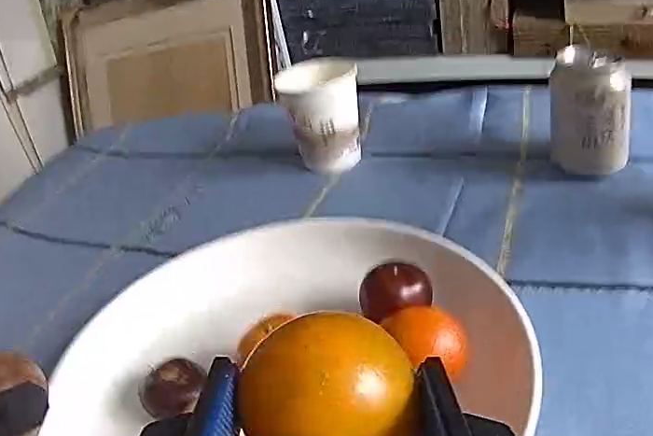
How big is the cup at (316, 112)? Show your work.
Actual span ≈ 10.2 cm
Edge pixels: (314, 60), (320, 172)
Span in pixels = sqrt((320 - 314)^2 + (172 - 60)^2) = 112 px
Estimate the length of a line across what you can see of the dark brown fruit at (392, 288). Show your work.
Actual span ≈ 3.9 cm
Edge pixels: (359, 300), (427, 276)
Span in pixels = sqrt((427 - 359)^2 + (300 - 276)^2) = 72 px
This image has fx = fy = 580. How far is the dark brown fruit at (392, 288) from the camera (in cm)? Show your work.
Depth = focal length * actual span / span in pixels = 580 * 3.9 / 72 = 31.4 cm
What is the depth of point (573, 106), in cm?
39.4
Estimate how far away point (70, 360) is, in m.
0.303
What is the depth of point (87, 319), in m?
0.394
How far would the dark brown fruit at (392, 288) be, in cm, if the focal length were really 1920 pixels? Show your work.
Depth = focal length * actual span / span in pixels = 1920 * 3.9 / 72 = 104.0 cm
